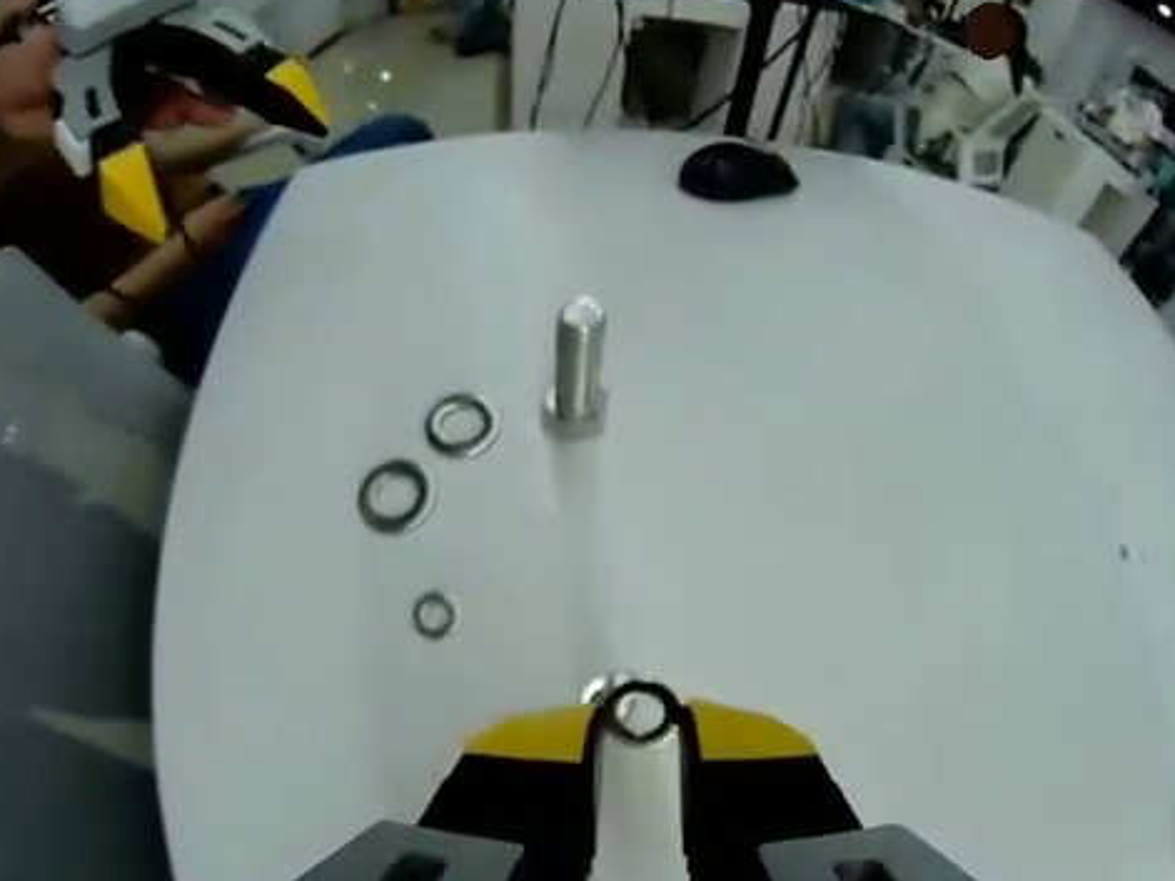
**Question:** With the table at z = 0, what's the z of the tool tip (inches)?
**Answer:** Approximately 2.8in.

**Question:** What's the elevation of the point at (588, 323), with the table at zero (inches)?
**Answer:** Approximately 2.6in.

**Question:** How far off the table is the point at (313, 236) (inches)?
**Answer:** Approximately 0.0in.

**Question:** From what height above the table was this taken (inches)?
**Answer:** Approximately 8.2in.

